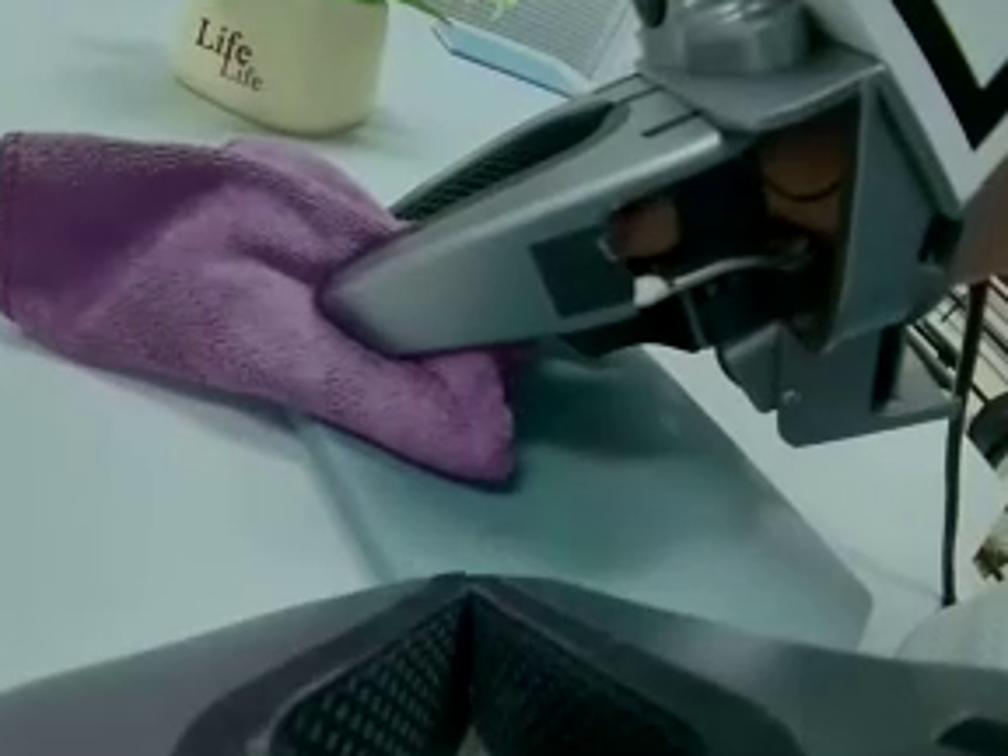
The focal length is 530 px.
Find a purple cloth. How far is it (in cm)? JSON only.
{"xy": [180, 264], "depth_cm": 12.7}
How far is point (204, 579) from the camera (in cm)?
10.0
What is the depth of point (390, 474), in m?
0.13
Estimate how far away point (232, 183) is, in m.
0.13
